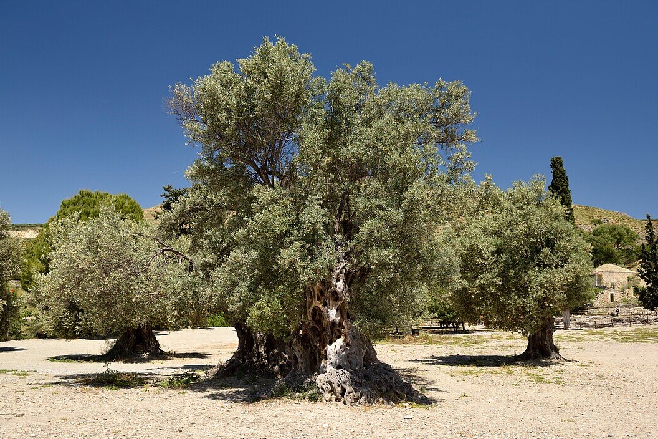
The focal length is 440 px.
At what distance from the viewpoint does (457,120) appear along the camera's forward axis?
1758 centimetres

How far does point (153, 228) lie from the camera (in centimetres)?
2061

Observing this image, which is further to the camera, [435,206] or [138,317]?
[138,317]

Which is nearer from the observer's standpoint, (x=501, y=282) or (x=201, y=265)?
(x=201, y=265)

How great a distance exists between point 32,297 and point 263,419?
2443 cm

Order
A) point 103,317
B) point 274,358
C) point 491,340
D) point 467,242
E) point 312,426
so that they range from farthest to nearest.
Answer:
1. point 491,340
2. point 467,242
3. point 274,358
4. point 103,317
5. point 312,426

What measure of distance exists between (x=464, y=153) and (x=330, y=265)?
282 inches

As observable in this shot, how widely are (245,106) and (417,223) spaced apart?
730 centimetres

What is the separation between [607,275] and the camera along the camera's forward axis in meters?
70.8

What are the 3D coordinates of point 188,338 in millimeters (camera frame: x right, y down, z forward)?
(-13320, 11247, 41765)

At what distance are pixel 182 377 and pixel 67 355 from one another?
43.0 ft

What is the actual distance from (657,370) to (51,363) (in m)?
29.0

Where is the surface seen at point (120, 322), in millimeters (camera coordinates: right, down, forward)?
(-7528, 3722, 15886)

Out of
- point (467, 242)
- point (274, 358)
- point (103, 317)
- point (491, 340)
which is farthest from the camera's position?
point (491, 340)

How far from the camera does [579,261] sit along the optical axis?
22158 millimetres

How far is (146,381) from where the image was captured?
17456 millimetres

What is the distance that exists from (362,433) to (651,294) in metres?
53.6

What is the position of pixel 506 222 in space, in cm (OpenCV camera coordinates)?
(938, 18, 2345)

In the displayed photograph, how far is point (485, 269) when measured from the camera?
22.8 m

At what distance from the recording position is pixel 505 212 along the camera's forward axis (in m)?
23.8

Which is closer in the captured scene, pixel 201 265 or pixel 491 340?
pixel 201 265

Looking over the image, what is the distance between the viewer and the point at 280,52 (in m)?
15.2

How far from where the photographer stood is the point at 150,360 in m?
26.1
